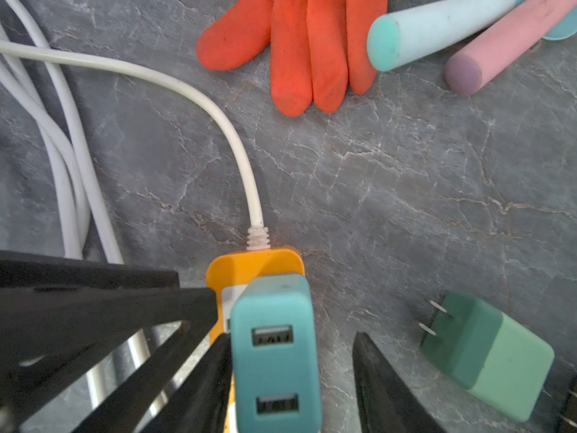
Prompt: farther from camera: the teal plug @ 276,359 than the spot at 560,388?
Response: no

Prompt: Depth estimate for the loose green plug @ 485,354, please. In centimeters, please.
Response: about 12.0 cm

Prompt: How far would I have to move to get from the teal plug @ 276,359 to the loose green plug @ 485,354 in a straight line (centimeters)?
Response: about 11.4 cm

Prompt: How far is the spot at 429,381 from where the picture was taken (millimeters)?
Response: about 145 mm

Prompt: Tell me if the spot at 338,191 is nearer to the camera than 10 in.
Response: yes

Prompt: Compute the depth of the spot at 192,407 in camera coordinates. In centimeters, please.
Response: about 6.2 cm

